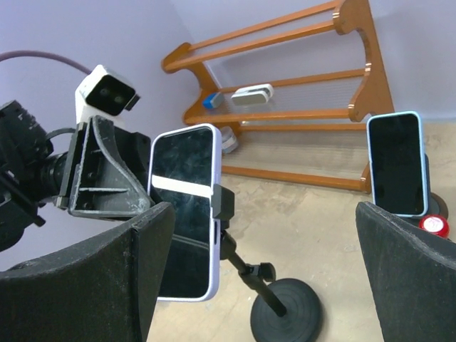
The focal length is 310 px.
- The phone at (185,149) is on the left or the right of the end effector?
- left
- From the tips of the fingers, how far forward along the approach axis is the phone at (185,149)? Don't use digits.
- five inches
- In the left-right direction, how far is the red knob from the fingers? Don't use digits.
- nine inches right
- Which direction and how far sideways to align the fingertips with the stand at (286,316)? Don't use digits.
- one inch right
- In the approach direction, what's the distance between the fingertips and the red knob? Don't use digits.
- five inches
